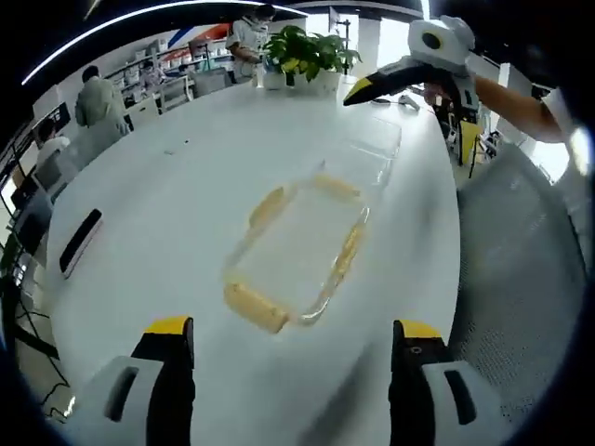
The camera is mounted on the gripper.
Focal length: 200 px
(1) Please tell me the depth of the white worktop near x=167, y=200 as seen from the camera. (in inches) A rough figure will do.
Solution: 10
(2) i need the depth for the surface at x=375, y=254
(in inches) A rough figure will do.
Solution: 8
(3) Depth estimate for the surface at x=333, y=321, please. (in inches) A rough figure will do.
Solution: 6
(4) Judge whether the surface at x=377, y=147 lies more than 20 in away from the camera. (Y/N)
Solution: N
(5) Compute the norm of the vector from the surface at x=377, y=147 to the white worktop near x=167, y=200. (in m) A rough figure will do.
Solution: 0.40
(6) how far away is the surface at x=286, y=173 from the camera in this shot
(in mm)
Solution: 285
